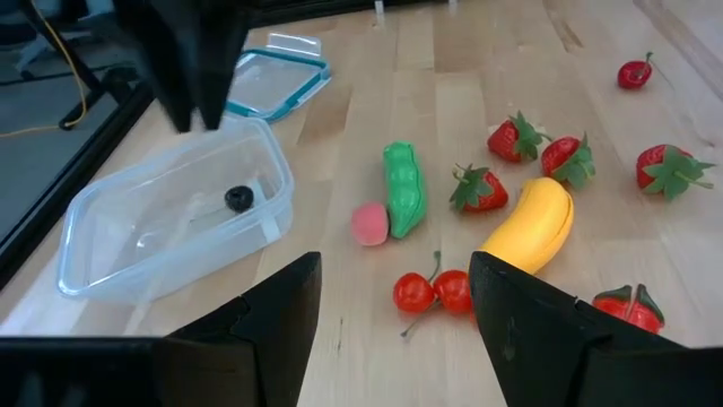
Would pushing the green pea pod to the right, as seen from the camera, move it toward the strawberry @ column 669, row 169?
yes
If this photo is mirrored horizontally, which side of the green pea pod will the strawberry @ column 669, row 169 be on, left or right?
left
In a left-right mirrored copy of the photo, which side of the yellow banana is the red chili pepper @ column 638, row 311 on, right or left?
left
A horizontal scan of the image sees the yellow banana before the red chili pepper @ column 638, row 311. At which edge, right or left, does the scan finish?
right
